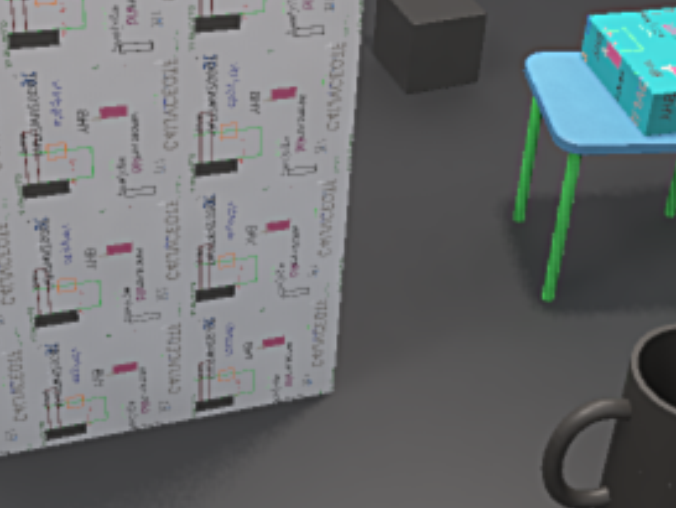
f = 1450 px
Which has the larger distance to the camera, the box at x=672, y=70 or the mug at x=669, y=452? Use a full sentence.
Answer: Between the box at x=672, y=70 and the mug at x=669, y=452, the one lying at greater depth is the box.
Which has the larger distance to the camera, the block at x=429, y=33 or the spot at x=273, y=303? Use a full sentence.
Answer: Between the block at x=429, y=33 and the spot at x=273, y=303, the one lying at greater depth is the block at x=429, y=33.
Which has the larger distance to the camera, the spot at x=6, y=234 or the spot at x=590, y=442? Use a full sentence.
Answer: Between the spot at x=6, y=234 and the spot at x=590, y=442, the one lying at greater depth is the spot at x=590, y=442.
Which has the larger distance to the camera, the spot at x=92, y=412 or the spot at x=134, y=87? Use a full sentence.
Answer: Between the spot at x=92, y=412 and the spot at x=134, y=87, the one lying at greater depth is the spot at x=92, y=412.
